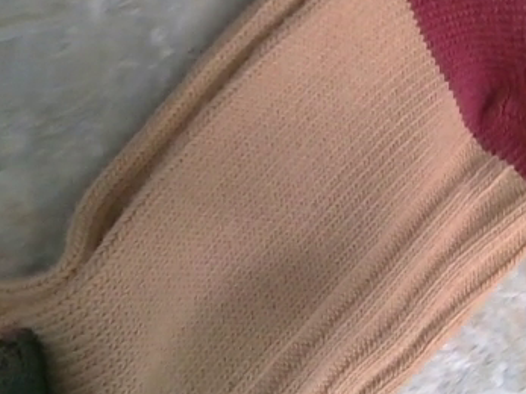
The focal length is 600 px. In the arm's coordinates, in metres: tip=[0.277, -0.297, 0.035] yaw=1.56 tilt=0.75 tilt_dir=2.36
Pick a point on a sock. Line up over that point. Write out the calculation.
Sock: at (366, 170)
Where the gripper would land: (248, 334)
Error right in the image ≈ 0.026 m
Error up in the image ≈ 0.031 m
Image right, in the arm's axes = (cos(yaw), sin(yaw)) = (cos(1.56), sin(1.56)) = (0.011, 1.000)
Image up, in the arm's axes = (-sin(yaw), cos(yaw)) = (-1.000, 0.011)
Move = error right × image right + error up × image up = 0.026 × (0.011, 1.000) + 0.031 × (-1.000, 0.011) = (-0.031, 0.026) m
Target = tip + move = (0.277, -0.297) + (-0.031, 0.026) = (0.246, -0.271) m
Distance to move = √((-0.031)² + 0.026²) = 0.040 m
Lined up already (within 0.02 m)? 0.040 ≥ 0.02, so no
